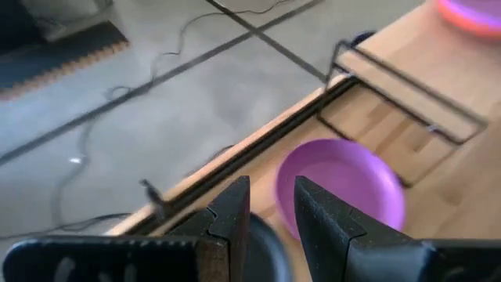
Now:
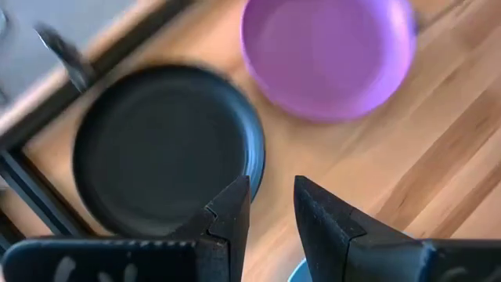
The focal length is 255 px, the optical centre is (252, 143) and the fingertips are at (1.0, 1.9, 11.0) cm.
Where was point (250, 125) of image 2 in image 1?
[280, 259]
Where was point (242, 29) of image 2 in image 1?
[276, 183]
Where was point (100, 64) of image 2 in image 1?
[175, 204]
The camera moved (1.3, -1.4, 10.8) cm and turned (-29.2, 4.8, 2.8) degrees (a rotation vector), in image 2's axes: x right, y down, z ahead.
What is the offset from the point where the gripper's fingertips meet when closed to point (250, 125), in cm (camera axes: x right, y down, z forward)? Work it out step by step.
In image 1: (280, 259)
Lens distortion: small
Corrected for the turn = (280, 259) rotated by (29.2, -4.8, -2.8) degrees = (259, 121)
Disparity in x = 259 − 250 = 9 px, too small to triangulate
Estimated depth ≈ 27.9 cm
Right of the camera = (x − centre x) × depth ÷ focal length = (250 − 252) × 27.9 ÷ 255 = -0.2 cm
Down from the camera = (y − centre y) × depth ÷ focal length = (125 − 143) × 27.9 ÷ 255 = -2.0 cm
From the fingertips = (right, down, depth) − fingertips = (-0.2, -2.0, 27.9) − (1.0, 1.9, 11.0) = (-1.2, -3.9, 16.9) cm
Between the fingers? no
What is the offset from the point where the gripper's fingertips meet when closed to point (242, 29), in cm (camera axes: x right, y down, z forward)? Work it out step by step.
In image 1: (276, 183)
Lens distortion: small, but the point shifts too little to triangulate reliably
Estimated depth ≈ 27.9 cm
Right of the camera = (x − centre x) × depth ÷ focal length = (242 − 252) × 27.9 ÷ 255 = -1.1 cm
Down from the camera = (y − centre y) × depth ÷ focal length = (29 − 143) × 27.9 ÷ 255 = -12.5 cm
From the fingertips = (right, down, depth) − fingertips = (-1.1, -12.5, 27.9) − (1.0, 1.9, 11.0) = (-2.1, -14.4, 16.9) cm
Between the fingers? no
